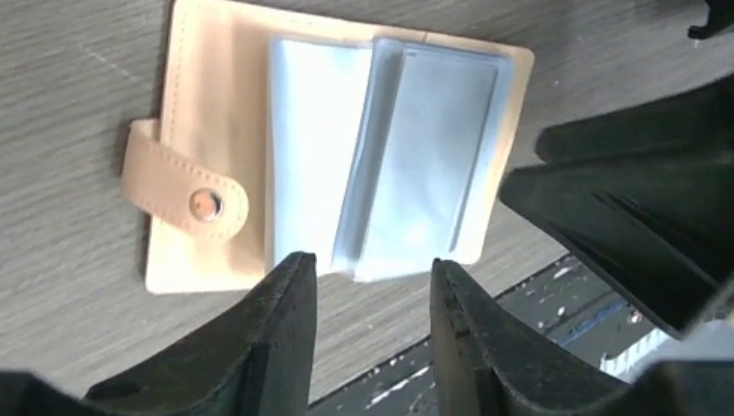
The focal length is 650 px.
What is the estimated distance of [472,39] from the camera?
0.884ft

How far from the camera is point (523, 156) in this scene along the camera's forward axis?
12.41 inches

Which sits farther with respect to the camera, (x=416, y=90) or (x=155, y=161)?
(x=416, y=90)

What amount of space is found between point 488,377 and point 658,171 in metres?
0.15

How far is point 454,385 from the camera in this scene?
0.10 metres

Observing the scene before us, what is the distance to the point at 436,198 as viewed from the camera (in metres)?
0.27

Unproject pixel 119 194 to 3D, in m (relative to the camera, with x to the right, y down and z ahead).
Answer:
(-0.082, -0.005, 0.217)

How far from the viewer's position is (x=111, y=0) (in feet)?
0.63

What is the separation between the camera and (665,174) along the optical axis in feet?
0.67

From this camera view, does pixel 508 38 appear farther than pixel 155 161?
Yes

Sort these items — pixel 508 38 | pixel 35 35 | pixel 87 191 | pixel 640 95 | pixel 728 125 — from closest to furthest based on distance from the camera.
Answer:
1. pixel 35 35
2. pixel 87 191
3. pixel 728 125
4. pixel 508 38
5. pixel 640 95

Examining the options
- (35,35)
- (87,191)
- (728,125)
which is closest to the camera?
(35,35)

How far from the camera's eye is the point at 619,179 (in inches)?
8.44

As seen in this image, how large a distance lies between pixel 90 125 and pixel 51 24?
0.106 ft

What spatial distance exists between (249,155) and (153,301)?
6.4 cm

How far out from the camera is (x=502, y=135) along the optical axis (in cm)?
28.5

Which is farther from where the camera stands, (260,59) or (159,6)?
(260,59)

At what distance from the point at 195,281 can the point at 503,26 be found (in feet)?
0.54

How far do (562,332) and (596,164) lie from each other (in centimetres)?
20.4

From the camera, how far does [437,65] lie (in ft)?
0.81

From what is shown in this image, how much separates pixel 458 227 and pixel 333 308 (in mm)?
66

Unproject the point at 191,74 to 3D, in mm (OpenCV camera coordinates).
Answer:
(-57, -43, 211)

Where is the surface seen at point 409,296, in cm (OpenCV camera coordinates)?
(2.0, 4.2, 31.1)
